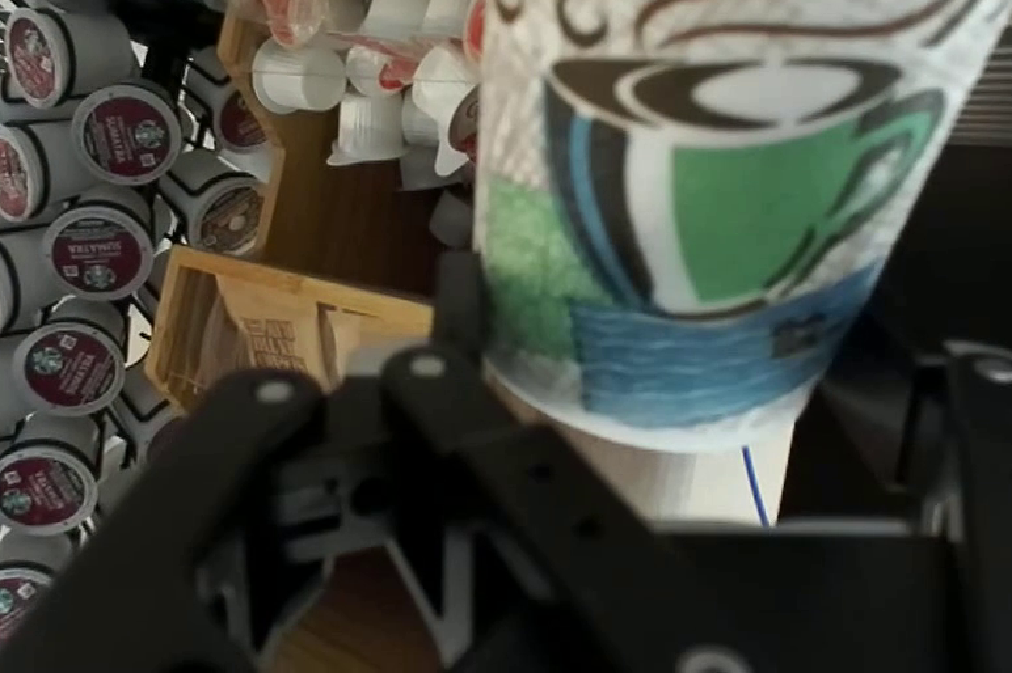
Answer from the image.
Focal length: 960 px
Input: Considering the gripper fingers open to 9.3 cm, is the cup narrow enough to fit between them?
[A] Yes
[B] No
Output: A
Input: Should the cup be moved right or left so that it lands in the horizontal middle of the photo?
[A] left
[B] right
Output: B
